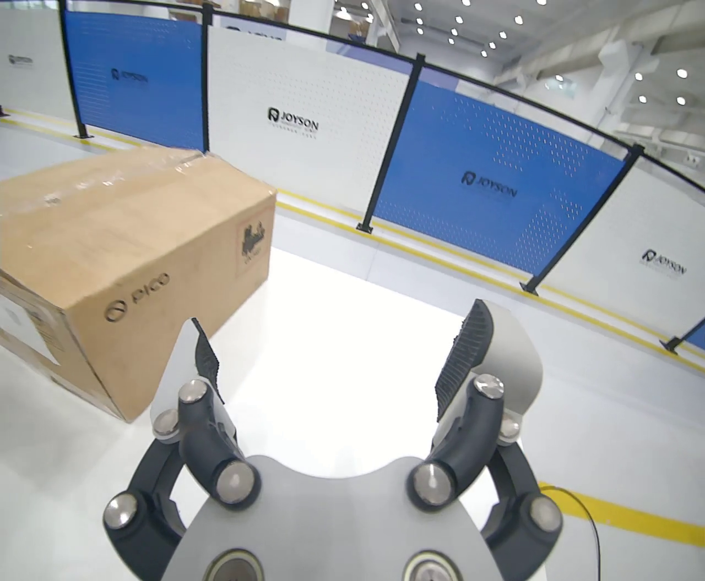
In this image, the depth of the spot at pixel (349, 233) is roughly two hundred twelve centimetres.
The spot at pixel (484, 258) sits two hundred twenty-seven centimetres from the camera.
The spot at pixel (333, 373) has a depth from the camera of thirty-eight centimetres.
